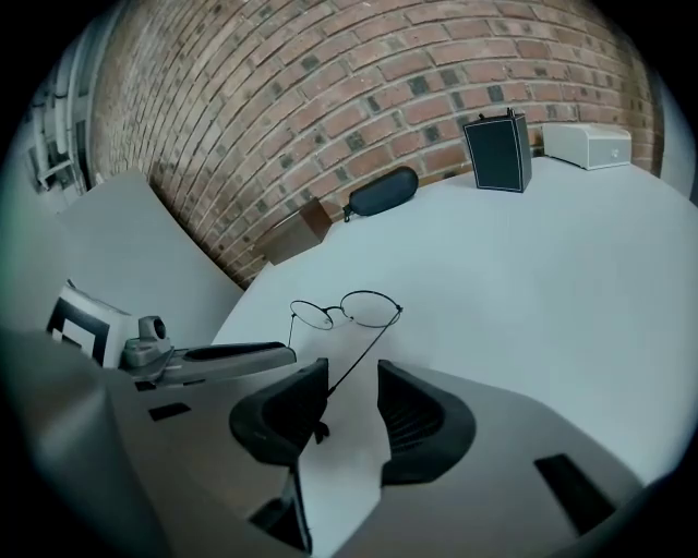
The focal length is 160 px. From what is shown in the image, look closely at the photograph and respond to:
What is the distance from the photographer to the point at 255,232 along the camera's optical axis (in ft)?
1.860

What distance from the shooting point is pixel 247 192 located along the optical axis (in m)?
0.454

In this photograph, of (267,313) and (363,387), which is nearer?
(363,387)

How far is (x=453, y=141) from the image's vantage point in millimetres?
286

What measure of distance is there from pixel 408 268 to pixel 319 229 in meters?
0.294

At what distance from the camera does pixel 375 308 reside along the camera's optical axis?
18.7cm

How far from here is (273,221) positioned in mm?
526

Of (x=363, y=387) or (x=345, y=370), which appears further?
(x=345, y=370)

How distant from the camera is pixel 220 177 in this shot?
1.368ft

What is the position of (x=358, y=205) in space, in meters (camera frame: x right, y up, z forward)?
(0.014, 0.169, 0.355)

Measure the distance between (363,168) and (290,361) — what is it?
440 millimetres

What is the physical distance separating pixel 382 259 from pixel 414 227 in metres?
0.084

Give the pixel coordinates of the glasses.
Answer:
(372, 310)

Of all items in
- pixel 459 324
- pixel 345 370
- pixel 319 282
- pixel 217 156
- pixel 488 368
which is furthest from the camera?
pixel 217 156

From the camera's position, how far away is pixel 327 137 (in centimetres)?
33.1

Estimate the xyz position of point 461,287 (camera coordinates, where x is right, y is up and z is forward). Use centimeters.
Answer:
(11.0, -0.7, 14.7)

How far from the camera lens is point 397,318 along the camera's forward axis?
16.4 cm

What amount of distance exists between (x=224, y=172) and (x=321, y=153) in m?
0.346
